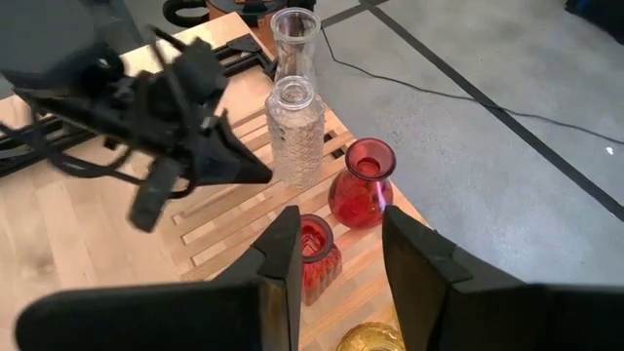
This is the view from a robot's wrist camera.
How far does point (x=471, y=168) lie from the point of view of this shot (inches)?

60.5 inches

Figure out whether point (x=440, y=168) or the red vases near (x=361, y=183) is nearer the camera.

the red vases near (x=361, y=183)

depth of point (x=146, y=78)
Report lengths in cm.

25.7 centimetres

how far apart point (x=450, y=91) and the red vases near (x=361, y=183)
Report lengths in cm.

172.3 centimetres

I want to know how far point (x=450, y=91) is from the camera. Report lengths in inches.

69.8 inches

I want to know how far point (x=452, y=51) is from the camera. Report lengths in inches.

76.0 inches

